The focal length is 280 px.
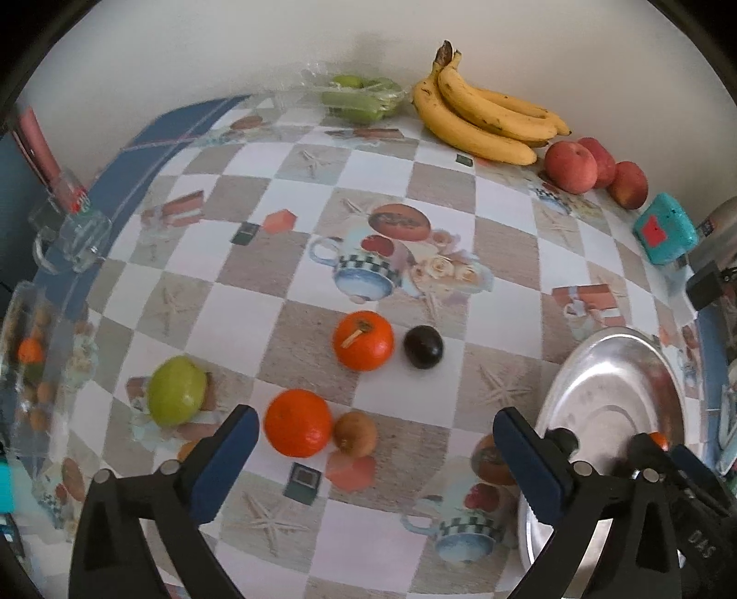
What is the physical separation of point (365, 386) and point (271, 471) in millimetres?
84

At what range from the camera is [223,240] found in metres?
0.220

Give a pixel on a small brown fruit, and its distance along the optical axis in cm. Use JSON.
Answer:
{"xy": [354, 433], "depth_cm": 14.8}

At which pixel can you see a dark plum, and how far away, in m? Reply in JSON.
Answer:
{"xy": [424, 346], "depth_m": 0.169}

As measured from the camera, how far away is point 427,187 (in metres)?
0.249

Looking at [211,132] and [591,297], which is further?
[211,132]

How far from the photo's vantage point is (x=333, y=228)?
0.227m

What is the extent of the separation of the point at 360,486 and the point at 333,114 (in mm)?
425

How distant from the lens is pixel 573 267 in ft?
0.742

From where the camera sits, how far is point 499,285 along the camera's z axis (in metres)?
0.213

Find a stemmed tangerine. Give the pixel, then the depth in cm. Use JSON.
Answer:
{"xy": [363, 341], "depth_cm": 15.9}

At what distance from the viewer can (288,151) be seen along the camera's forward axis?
26.3 centimetres

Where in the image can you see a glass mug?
(74, 235)

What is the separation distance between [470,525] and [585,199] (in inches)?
15.72

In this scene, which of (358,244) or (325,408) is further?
(358,244)

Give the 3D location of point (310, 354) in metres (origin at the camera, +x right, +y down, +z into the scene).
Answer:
(-0.043, 0.020, 0.187)

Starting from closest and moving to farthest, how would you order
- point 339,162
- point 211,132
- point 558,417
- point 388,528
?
1. point 388,528
2. point 558,417
3. point 339,162
4. point 211,132

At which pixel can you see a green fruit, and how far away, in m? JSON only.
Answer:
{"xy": [176, 391], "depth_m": 0.139}

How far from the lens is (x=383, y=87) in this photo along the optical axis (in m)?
0.272

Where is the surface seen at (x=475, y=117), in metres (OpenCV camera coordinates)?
(0.117, -0.238, 0.247)

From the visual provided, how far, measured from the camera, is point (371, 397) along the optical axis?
17.8 cm

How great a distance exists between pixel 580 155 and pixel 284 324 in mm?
382
